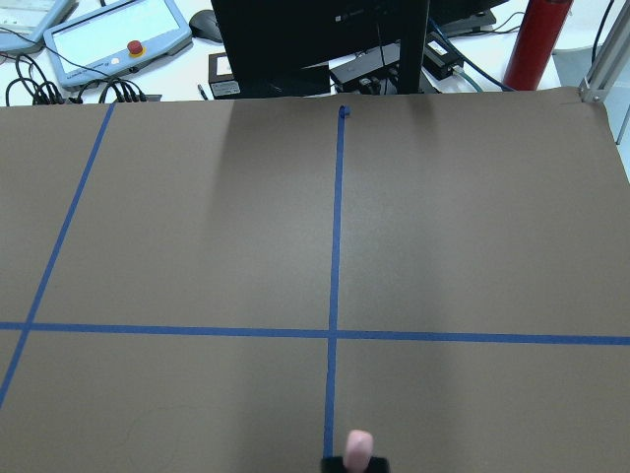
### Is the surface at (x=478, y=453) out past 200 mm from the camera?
Yes

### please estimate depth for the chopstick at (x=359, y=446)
Roughly 243 mm

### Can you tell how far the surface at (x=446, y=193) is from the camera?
Roughly 635 mm

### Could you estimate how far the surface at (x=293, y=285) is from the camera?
Roughly 588 mm

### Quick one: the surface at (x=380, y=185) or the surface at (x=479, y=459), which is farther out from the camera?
The surface at (x=380, y=185)

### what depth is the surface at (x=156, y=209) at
Roughly 669 mm

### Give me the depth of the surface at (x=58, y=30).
Roughly 1027 mm

